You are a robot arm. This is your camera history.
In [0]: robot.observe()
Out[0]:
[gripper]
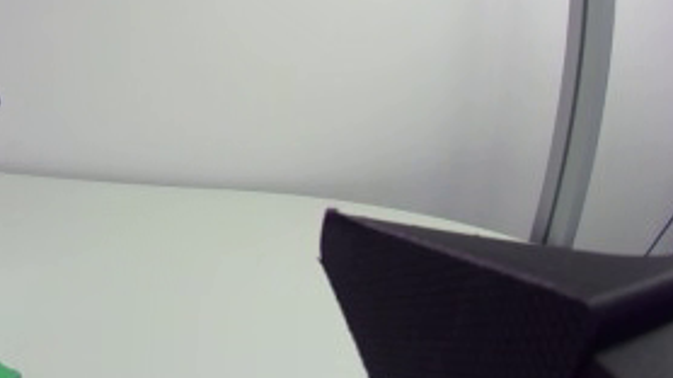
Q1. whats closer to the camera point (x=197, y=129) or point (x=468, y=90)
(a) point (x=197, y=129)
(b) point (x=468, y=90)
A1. (a)

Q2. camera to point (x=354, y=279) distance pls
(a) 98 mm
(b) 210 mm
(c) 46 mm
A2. (a)

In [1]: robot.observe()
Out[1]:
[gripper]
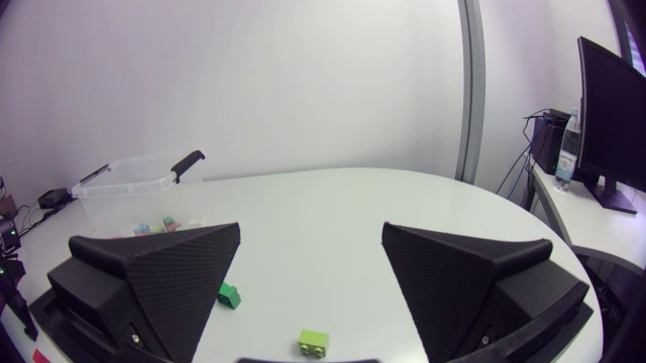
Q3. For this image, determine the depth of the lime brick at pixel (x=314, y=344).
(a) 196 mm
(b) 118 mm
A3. (a)

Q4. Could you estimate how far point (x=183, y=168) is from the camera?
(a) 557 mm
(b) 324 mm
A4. (b)

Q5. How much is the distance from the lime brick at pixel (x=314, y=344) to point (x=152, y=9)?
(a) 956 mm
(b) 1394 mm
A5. (a)

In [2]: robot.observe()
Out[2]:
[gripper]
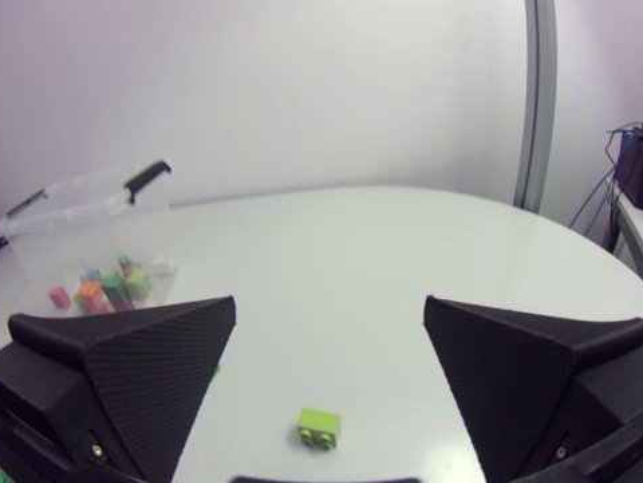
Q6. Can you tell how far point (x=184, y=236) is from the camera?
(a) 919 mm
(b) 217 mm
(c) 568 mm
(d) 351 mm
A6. (c)

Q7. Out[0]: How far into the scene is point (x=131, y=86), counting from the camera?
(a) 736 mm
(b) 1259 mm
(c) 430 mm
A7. (a)

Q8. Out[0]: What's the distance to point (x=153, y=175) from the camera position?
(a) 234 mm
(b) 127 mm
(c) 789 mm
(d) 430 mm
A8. (c)

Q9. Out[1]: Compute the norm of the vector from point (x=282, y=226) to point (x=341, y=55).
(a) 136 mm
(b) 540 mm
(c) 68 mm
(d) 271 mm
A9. (b)

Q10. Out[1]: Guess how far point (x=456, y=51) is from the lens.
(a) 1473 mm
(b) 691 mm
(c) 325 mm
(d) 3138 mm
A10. (b)

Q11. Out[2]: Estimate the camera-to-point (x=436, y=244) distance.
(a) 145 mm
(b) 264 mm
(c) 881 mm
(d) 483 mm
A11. (d)

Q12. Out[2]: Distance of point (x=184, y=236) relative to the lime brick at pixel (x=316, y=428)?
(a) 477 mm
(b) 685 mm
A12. (a)

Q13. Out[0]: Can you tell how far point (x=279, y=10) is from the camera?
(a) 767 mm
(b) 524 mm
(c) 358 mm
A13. (a)

